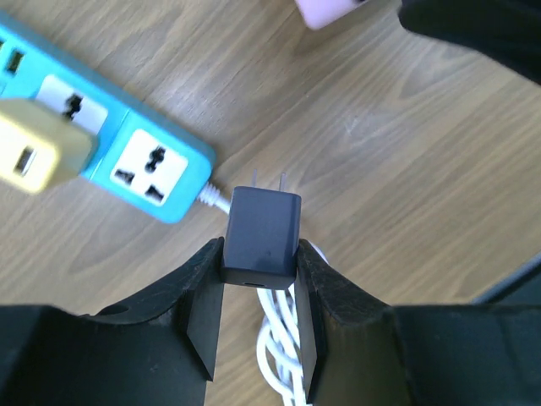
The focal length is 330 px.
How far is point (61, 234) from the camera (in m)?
0.23
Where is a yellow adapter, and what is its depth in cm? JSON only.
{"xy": [38, 152], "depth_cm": 13.7}
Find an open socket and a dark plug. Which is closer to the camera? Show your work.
Open socket: at (153, 165), depth: about 18.8 cm
Dark plug: at (264, 222), depth: about 13.6 cm
Compare the depths: 13.6 < 18.8
Answer: dark plug
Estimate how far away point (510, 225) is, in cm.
26.1
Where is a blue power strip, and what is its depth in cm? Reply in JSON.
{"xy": [182, 156], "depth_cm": 18.7}
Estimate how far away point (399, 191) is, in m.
0.24
